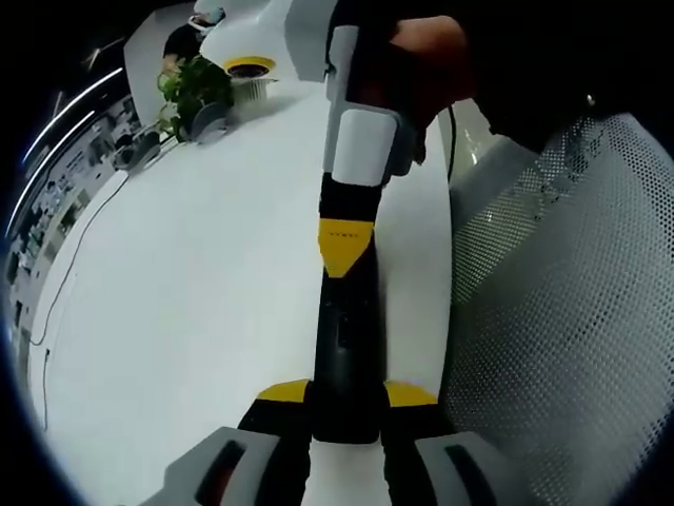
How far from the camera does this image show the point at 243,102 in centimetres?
37.5

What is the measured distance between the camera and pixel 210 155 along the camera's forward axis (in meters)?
0.312

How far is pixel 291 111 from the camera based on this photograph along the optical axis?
0.422 meters

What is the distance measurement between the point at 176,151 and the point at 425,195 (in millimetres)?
576

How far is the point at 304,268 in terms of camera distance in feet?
0.556

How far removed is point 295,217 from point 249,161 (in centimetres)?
16.3

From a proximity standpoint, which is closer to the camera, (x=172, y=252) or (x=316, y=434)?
(x=316, y=434)

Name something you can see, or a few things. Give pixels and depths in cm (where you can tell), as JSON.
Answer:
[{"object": "potted plant", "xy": [190, 90]}, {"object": "white bench", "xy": [190, 286], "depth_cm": 16.1}, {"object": "remote control", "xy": [347, 348], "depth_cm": 11.5}]

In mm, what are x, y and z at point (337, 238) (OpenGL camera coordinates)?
(-5, 15, -110)

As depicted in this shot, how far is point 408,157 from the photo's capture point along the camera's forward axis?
0.288 feet

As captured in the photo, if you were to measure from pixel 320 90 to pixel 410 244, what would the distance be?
72.3cm

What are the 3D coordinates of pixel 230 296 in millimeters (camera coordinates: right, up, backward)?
(-92, -21, -156)

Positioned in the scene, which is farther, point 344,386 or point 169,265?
point 169,265

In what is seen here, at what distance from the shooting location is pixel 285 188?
22.9 centimetres

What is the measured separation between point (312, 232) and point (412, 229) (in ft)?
0.290

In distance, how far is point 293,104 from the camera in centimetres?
46.0

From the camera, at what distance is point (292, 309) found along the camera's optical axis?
151 millimetres

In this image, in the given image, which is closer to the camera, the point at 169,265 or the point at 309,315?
the point at 309,315
